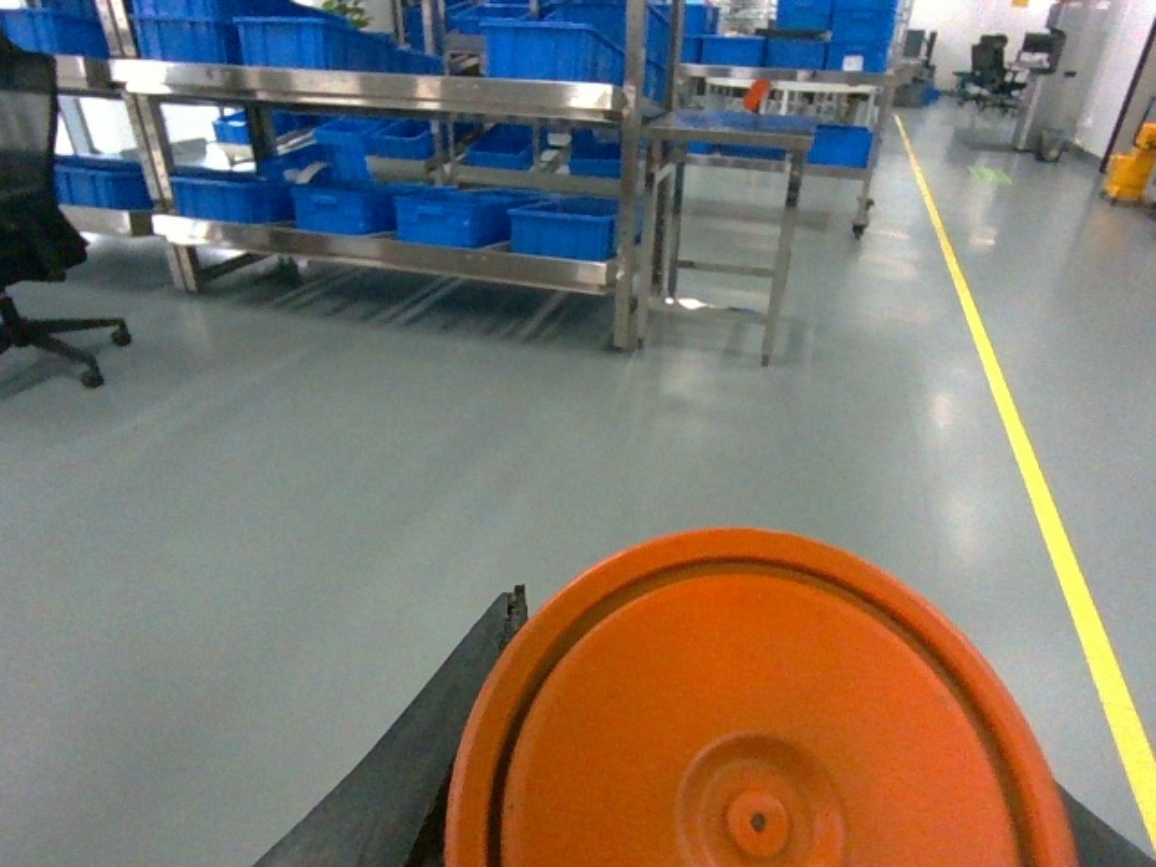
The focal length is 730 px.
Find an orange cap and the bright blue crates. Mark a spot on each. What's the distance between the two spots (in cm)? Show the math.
Orange cap: pixel (757, 723), depth ~ 6.6 cm
Bright blue crates: pixel (564, 224), depth ~ 242.7 cm
Offset in the image plane ~ 78.8 cm
Depth offset = 242.7 - 6.6 = 236.1 cm
Straight-line distance = sqrt(offset in the image plane**2 + depth offset**2) = sqrt(78.8**2 + 236.1**2) = 248.9 cm
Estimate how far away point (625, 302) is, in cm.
260.0
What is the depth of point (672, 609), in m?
0.068
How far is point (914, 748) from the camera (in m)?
0.069
